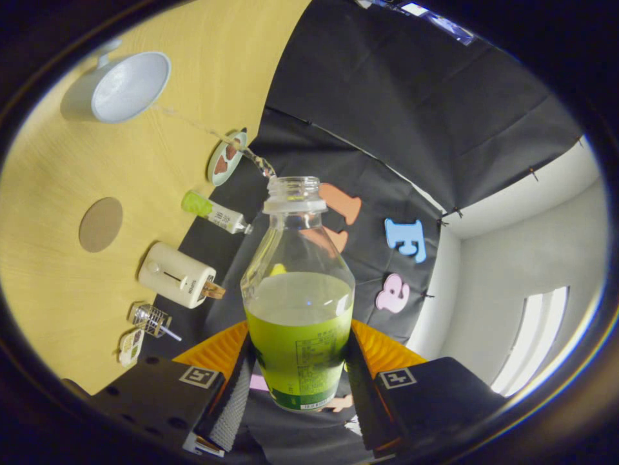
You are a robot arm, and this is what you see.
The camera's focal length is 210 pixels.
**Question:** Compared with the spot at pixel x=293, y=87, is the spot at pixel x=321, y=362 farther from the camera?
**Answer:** no

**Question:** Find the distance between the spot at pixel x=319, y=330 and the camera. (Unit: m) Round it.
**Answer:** 0.09 m

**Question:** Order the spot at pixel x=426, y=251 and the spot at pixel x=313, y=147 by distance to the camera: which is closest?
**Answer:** the spot at pixel x=313, y=147

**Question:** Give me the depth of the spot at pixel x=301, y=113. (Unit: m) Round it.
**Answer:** 0.90 m

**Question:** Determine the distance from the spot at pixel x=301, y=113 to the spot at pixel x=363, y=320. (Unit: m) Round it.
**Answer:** 1.26 m

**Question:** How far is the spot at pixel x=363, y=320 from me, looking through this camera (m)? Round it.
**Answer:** 0.97 m

